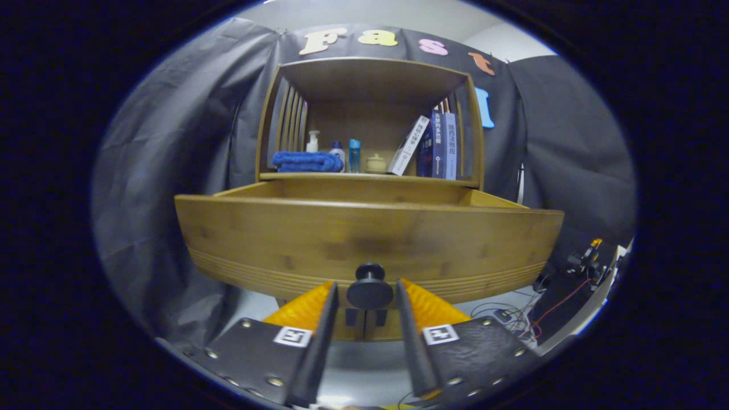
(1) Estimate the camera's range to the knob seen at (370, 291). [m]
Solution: 0.137 m
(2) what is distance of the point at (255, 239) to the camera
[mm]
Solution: 168 mm
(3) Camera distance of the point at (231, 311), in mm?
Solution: 431 mm
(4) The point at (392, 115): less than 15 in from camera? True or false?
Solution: False
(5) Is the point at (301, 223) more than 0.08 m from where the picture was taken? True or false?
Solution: True
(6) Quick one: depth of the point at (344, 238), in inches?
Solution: 6.5 in
